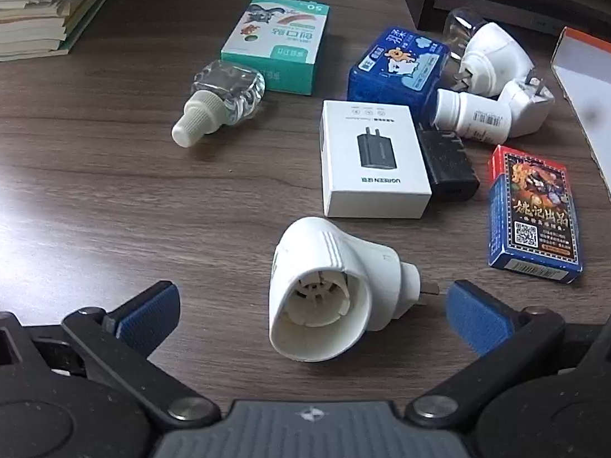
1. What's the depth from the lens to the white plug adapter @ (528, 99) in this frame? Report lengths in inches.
Around 10.7 inches.
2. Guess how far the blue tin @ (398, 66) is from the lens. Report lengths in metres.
Around 0.290 metres.
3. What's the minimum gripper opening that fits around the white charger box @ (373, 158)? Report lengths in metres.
Around 0.060 metres.
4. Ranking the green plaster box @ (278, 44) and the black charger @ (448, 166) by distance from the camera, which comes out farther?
The green plaster box.
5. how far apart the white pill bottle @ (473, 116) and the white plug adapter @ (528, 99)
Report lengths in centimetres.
Around 5.0 centimetres.
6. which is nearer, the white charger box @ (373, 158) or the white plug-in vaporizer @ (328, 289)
The white plug-in vaporizer.
